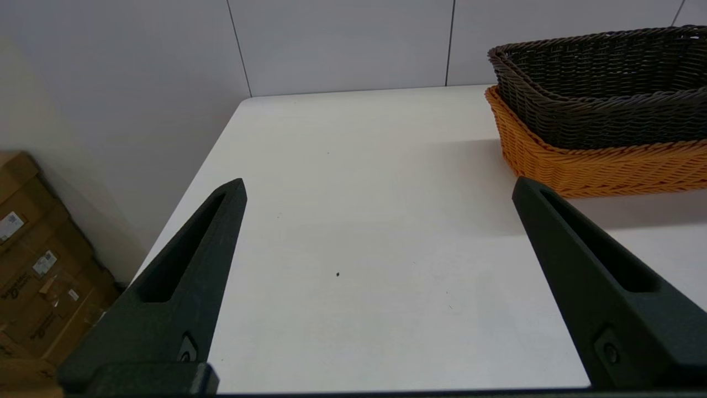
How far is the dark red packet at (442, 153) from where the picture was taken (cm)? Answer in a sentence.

I can't spot any dark red packet.

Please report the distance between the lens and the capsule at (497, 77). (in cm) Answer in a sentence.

I can't see the capsule here.

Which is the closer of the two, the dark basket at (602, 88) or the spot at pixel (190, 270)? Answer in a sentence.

That's the spot at pixel (190, 270).

